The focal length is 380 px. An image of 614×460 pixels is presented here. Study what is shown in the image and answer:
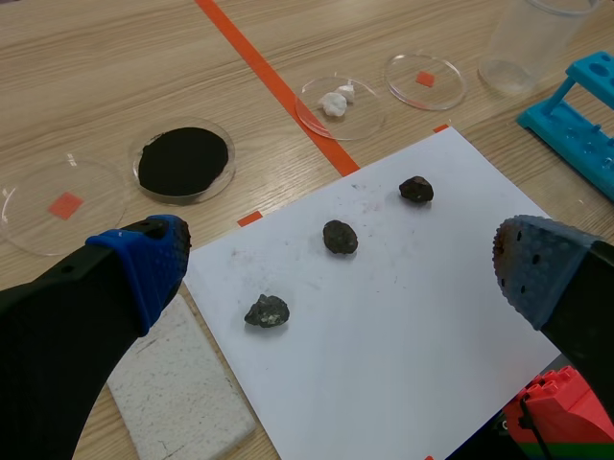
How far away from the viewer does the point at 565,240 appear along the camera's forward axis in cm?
8.0

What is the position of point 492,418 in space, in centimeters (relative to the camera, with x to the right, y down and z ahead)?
(12.0, 12.0, 24.6)

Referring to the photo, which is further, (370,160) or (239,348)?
(370,160)

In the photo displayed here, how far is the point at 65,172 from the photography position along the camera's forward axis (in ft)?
1.020

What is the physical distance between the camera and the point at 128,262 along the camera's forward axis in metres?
0.084

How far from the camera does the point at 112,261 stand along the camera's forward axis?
3.19 inches

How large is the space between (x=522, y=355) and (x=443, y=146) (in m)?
0.202

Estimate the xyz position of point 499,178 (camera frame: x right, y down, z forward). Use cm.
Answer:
(17.8, -5.5, 35.4)

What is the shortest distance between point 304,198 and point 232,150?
8.0 cm

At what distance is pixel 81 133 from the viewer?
334mm

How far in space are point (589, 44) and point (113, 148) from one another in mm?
589

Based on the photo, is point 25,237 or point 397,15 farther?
point 397,15

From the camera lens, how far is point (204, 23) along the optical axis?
0.431 m

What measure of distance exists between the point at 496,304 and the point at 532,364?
0.156 ft

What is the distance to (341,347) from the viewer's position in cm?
25.9

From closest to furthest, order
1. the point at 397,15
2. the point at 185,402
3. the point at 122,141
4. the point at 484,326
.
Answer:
1. the point at 185,402
2. the point at 484,326
3. the point at 122,141
4. the point at 397,15

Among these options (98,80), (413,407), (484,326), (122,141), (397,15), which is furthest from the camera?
(397,15)

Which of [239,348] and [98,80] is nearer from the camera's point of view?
[239,348]

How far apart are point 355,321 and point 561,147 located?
281 mm

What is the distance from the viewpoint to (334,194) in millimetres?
326

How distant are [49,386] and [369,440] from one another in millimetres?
211

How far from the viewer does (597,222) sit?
1.110 feet

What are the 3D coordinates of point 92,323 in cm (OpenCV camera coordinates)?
(-4.4, 1.7, 7.5)
